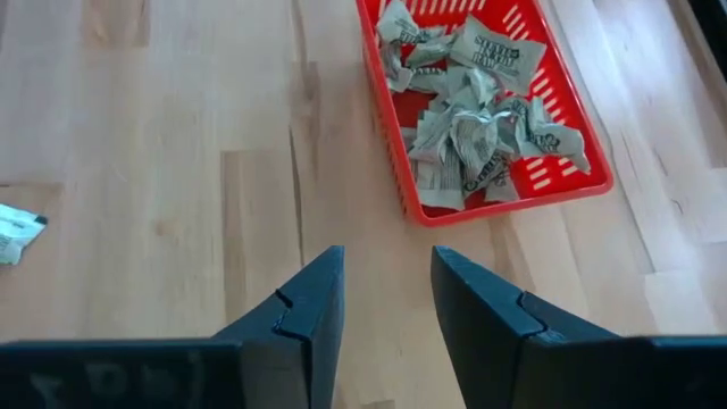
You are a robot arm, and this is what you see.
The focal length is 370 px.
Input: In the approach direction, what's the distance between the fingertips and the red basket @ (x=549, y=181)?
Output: 12.4 cm
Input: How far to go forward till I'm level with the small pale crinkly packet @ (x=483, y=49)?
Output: 16.2 cm
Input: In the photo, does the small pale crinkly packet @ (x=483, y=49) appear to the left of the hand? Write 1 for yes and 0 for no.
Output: 0
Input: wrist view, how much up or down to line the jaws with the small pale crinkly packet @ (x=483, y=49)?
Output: Up 6.4 cm
